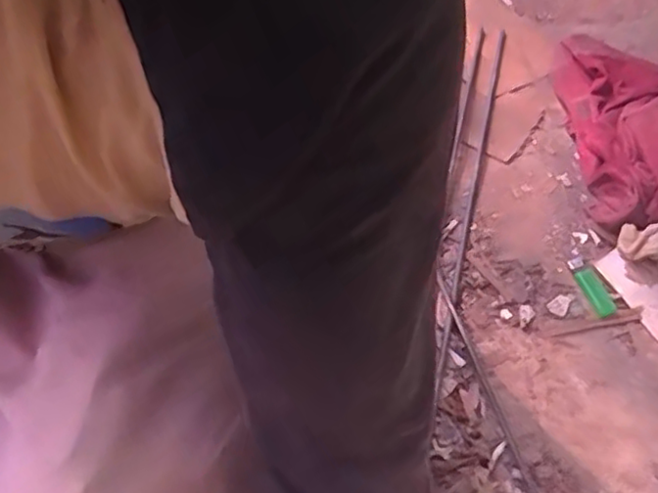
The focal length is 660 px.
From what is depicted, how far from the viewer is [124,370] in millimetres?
349

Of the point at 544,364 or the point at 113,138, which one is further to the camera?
the point at 544,364

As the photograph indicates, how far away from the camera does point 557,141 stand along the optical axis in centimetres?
90.6

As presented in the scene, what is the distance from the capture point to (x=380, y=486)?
31.7cm

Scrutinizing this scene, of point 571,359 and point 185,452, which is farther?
point 571,359

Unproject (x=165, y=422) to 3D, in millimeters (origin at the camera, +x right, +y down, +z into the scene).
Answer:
(-87, 94, 351)

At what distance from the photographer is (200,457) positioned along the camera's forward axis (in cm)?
35.4

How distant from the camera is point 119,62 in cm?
19.1

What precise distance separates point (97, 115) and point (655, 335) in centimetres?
71.8

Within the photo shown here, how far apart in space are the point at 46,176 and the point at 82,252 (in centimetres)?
16.3

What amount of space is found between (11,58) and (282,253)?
105 mm

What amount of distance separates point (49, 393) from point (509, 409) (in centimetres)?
49.8

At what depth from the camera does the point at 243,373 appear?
307 millimetres

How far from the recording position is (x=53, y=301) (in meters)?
0.372

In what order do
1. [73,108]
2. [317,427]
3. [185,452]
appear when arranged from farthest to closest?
[185,452] → [317,427] → [73,108]

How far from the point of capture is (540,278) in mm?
793

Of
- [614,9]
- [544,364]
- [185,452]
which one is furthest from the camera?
[614,9]

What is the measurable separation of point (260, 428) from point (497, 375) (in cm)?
44.9

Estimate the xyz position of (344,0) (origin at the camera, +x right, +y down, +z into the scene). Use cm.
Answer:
(0.4, -6.4, 17.0)

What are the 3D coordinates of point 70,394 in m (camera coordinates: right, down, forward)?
(-0.133, 0.076, 0.338)

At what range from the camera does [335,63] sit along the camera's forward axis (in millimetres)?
174

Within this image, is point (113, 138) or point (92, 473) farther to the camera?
point (92, 473)

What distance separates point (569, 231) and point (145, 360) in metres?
0.620
